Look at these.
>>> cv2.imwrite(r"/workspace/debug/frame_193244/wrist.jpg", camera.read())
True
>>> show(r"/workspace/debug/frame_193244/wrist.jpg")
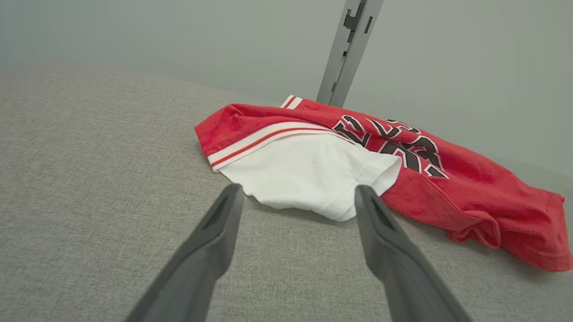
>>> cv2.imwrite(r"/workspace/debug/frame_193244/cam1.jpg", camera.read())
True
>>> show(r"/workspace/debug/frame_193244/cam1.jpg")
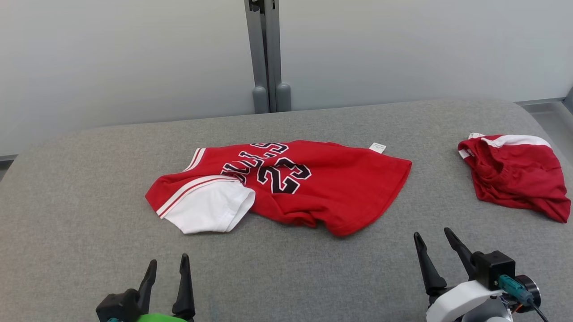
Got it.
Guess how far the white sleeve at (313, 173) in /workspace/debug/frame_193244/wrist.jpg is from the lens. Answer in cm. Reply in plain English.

In camera coordinates, the white sleeve at (313, 173) in /workspace/debug/frame_193244/wrist.jpg has a depth of 24.4 cm.

